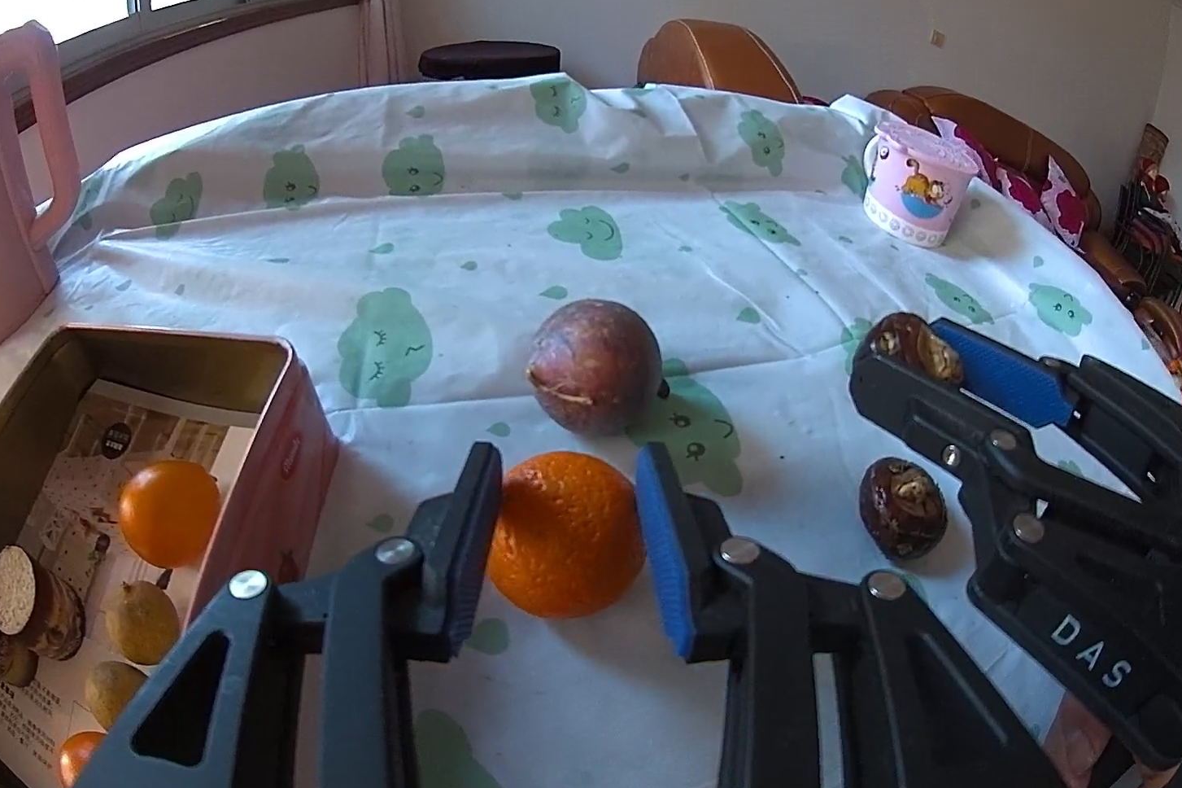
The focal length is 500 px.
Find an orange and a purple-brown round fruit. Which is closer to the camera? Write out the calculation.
Orange: pixel (565, 544), depth ≈ 10.9 cm
Purple-brown round fruit: pixel (597, 360), depth ≈ 15.9 cm
Comparison: 10.9 < 15.9
Answer: orange
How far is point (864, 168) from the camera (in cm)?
40.3
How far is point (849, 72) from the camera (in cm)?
202.5
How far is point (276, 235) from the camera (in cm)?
27.0
